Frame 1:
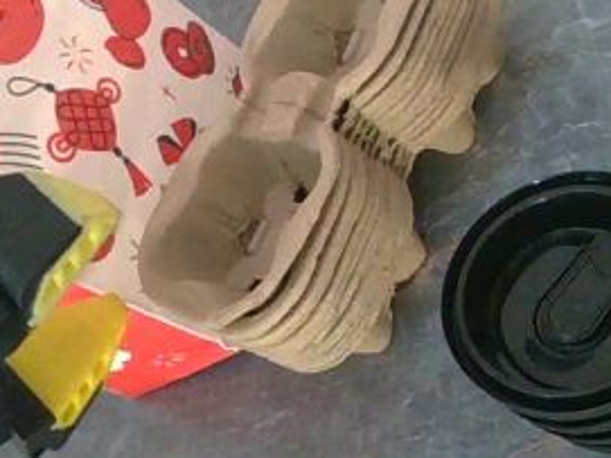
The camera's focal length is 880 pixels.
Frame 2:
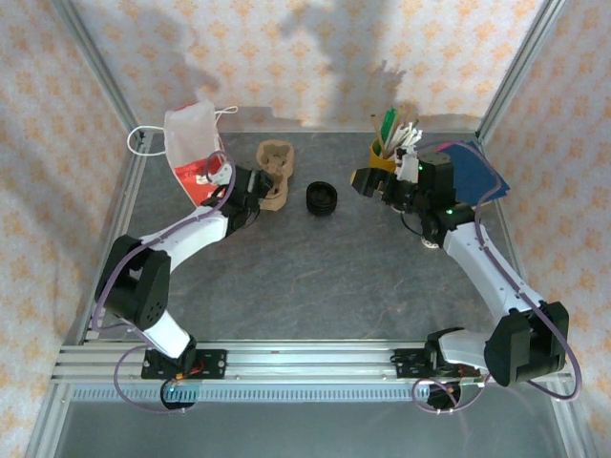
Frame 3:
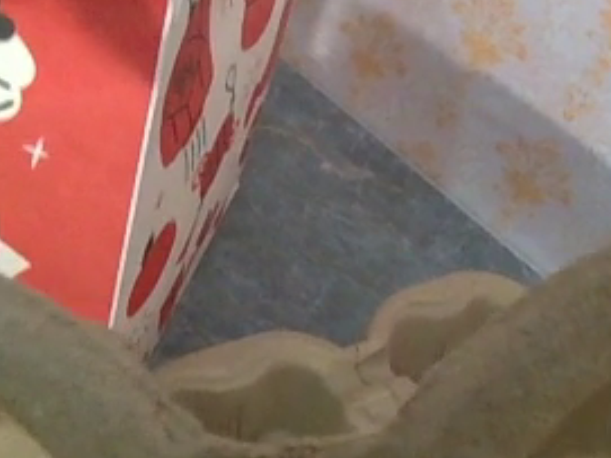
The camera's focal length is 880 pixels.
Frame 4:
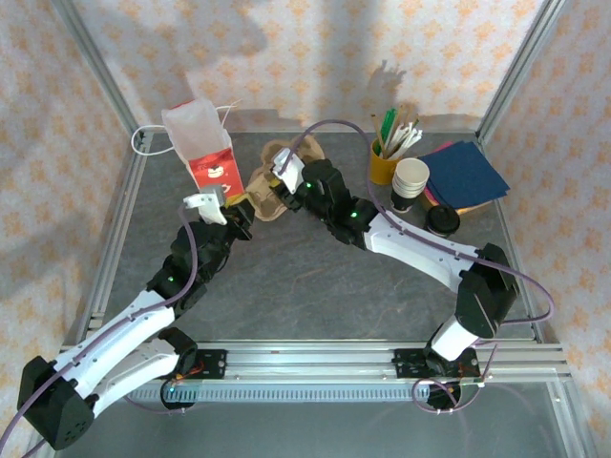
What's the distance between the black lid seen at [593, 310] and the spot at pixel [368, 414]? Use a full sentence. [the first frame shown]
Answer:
Between the black lid seen at [593, 310] and the spot at pixel [368, 414], the distance is 151 mm.
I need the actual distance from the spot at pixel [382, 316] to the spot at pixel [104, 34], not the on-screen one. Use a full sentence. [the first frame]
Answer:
The estimated distance from the spot at pixel [104, 34] to the spot at pixel [382, 316] is 228 mm.
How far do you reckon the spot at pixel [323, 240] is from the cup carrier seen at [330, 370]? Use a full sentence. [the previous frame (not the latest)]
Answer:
As the crow flies, the spot at pixel [323, 240] to the cup carrier seen at [330, 370] is 186 mm.
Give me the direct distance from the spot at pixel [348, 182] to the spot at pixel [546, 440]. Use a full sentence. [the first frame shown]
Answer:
From the spot at pixel [348, 182] to the spot at pixel [546, 440] it is 133 mm.
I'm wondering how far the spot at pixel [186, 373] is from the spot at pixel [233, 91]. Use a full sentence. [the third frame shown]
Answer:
Measured point to point, the spot at pixel [233, 91] and the spot at pixel [186, 373] are 107 mm apart.
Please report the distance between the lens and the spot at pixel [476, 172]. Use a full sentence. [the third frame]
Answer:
The distance from the camera to the spot at pixel [476, 172] comes out to 592 mm.
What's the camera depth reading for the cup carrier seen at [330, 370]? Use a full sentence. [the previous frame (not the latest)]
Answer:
Relative to the camera, the cup carrier seen at [330, 370] sits at a depth of 342 mm.
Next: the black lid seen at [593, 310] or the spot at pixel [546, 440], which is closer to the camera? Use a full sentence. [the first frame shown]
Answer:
Checking the black lid seen at [593, 310] against the spot at pixel [546, 440], the one with less depth is the black lid seen at [593, 310].
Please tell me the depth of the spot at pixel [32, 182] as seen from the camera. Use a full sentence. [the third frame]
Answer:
The depth at the spot at pixel [32, 182] is 266 mm.
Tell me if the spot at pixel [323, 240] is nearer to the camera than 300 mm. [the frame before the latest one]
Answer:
no
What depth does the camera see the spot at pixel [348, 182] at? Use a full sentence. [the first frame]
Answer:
Along the camera's viewing axis, the spot at pixel [348, 182] is 373 mm out.
